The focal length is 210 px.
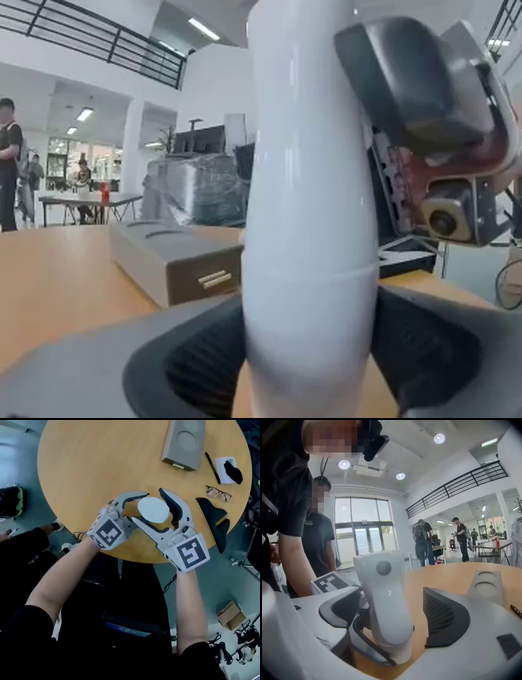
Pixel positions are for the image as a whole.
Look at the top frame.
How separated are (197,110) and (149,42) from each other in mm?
2598

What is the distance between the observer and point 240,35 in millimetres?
6653

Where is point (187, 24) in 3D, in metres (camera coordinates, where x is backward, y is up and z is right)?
(-6.170, 6.875, -3.227)

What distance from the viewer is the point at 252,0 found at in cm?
561.3

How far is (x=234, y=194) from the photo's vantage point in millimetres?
1915

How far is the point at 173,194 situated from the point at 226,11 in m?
8.13

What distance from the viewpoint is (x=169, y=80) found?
17.765ft

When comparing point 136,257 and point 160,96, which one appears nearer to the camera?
point 136,257

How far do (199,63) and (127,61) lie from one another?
1.95m

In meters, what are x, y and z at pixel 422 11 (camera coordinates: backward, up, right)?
(-3.850, 6.844, 5.263)

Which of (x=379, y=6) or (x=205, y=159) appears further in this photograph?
(x=379, y=6)

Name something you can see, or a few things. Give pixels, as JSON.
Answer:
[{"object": "spray bottle", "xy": [303, 253]}]

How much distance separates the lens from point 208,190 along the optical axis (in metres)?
1.72

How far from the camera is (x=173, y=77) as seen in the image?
5398 mm

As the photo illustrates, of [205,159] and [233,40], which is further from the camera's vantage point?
[233,40]

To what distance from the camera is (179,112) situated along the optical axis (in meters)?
5.31

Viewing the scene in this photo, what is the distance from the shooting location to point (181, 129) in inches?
207.45

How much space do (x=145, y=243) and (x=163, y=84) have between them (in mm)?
6186
